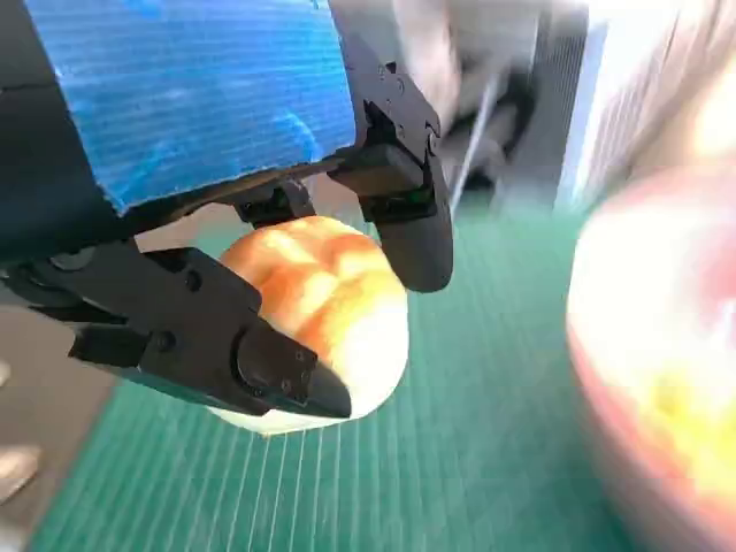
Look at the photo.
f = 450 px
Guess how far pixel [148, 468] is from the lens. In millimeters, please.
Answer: around 237 mm
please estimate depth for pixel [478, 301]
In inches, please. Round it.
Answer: around 12 in
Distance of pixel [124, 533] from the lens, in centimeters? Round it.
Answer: around 21 cm
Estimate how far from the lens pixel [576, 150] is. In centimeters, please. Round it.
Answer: around 113 cm
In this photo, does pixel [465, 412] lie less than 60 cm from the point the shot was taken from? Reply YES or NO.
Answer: YES
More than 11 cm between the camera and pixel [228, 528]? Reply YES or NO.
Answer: YES
